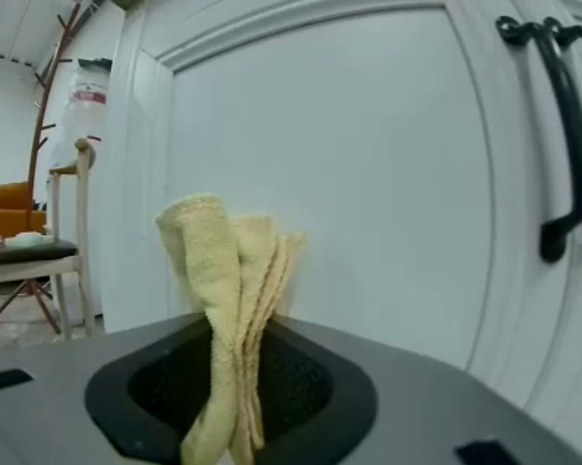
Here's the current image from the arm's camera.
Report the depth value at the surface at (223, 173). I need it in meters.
0.127
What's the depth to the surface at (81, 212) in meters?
0.371
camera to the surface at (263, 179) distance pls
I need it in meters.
0.121
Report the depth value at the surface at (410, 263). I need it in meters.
0.105
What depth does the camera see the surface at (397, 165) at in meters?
0.103
